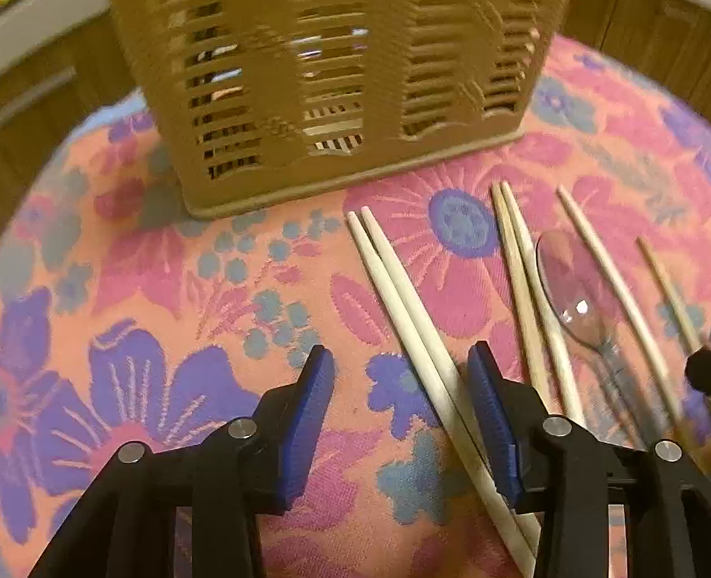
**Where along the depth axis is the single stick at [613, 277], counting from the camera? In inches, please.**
5.5 in

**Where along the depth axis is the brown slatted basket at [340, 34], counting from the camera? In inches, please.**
4.3 in

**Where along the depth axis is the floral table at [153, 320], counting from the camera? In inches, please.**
5.6 in

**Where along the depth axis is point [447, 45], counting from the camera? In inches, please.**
4.9 in

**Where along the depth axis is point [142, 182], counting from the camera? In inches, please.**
7.1 in

